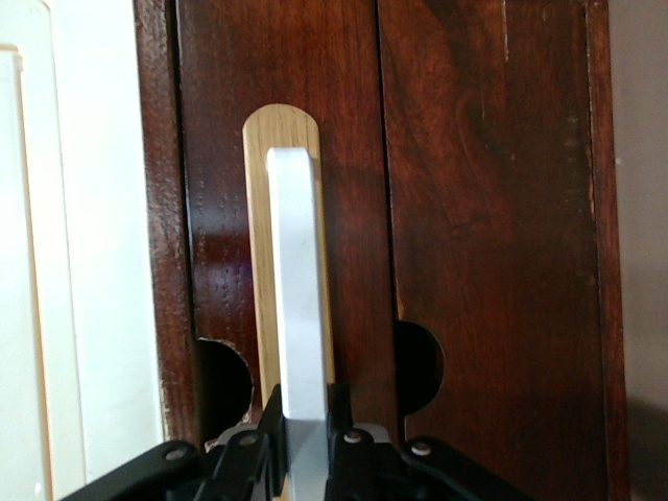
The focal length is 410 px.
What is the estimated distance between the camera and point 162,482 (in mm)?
98

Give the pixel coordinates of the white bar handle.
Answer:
[296, 313]

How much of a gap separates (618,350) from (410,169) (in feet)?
0.41

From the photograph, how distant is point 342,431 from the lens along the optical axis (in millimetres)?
119

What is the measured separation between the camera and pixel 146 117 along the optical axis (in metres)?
0.15

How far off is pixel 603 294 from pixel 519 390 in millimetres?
56

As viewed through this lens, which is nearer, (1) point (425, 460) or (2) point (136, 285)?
(1) point (425, 460)

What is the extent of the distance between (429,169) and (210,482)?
130 mm

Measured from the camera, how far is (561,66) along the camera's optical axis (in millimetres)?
168

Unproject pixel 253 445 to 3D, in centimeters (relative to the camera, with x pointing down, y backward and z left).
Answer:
(5.2, -11.1, 2.3)

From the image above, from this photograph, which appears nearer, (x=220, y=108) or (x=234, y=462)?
(x=234, y=462)

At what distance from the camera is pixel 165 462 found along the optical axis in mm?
103

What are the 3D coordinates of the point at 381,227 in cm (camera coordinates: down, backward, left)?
(-1.1, -16.0, -1.8)

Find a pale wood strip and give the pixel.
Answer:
(262, 230)

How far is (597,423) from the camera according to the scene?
179 millimetres

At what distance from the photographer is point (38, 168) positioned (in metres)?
0.14

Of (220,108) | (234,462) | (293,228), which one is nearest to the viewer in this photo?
(234,462)

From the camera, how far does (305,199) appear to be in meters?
0.13

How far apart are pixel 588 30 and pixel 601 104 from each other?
0.102 ft
